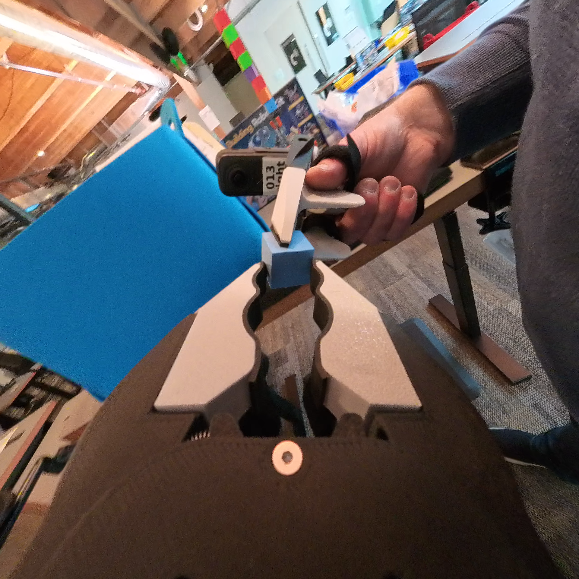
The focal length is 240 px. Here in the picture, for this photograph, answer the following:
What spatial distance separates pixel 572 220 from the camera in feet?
0.470

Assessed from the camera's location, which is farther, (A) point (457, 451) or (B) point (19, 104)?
(B) point (19, 104)

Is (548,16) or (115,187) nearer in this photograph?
(548,16)

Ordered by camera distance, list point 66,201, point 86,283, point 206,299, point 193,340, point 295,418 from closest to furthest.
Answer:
point 193,340
point 66,201
point 86,283
point 206,299
point 295,418

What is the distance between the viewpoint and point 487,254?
1.435 meters

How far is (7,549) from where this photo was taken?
37.7cm

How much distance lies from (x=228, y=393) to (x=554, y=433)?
1.110 metres

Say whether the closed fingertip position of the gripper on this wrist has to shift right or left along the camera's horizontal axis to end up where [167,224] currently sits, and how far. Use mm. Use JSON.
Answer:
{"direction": "left", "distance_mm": 177}

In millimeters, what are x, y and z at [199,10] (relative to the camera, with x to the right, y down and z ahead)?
(-1825, -5658, 4925)

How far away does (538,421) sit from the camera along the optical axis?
901 millimetres

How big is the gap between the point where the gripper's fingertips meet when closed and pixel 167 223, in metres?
0.278

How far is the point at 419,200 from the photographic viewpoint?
21.1cm

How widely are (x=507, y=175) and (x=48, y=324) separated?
666mm

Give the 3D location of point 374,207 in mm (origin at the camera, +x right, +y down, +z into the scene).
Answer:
(70, -68, 201)

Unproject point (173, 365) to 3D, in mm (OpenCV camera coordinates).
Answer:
(-35, 23, 73)

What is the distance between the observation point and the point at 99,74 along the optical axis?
4194mm

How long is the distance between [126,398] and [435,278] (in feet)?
5.769

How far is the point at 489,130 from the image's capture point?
233mm

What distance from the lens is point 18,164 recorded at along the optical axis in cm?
460.9

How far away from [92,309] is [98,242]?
94 millimetres

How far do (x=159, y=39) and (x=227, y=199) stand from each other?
656.6 cm

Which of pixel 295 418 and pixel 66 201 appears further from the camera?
pixel 295 418

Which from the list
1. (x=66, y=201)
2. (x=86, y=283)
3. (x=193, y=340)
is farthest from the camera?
(x=86, y=283)

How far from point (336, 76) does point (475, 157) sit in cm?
602.9

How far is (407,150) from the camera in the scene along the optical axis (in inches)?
8.49

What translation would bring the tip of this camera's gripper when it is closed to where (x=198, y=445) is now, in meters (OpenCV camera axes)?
(-0.019, 0.048, -0.101)

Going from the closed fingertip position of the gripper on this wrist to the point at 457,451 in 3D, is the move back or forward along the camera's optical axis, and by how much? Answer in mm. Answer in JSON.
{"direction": "back", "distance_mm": 98}
